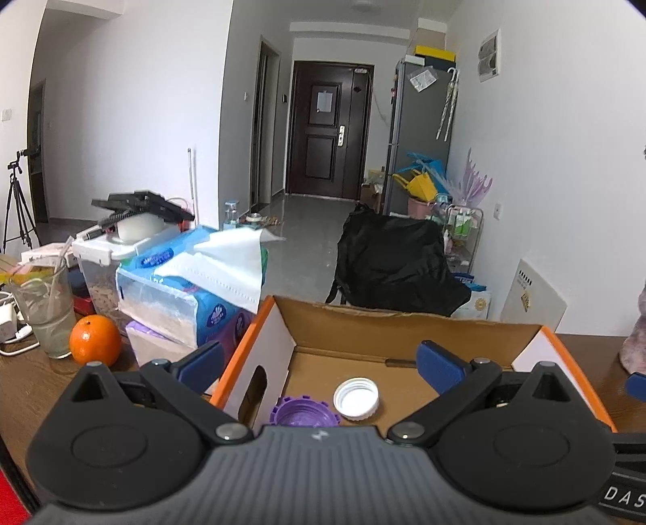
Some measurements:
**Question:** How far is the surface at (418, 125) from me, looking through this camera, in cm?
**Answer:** Around 248 cm.

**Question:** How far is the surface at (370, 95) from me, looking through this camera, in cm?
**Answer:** Around 390 cm.

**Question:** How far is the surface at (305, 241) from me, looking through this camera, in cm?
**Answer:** Around 286 cm.

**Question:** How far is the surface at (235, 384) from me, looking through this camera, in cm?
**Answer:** Around 21 cm.

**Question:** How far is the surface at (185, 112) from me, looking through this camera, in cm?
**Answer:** Around 218 cm.

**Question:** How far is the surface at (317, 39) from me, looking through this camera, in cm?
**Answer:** Around 354 cm.

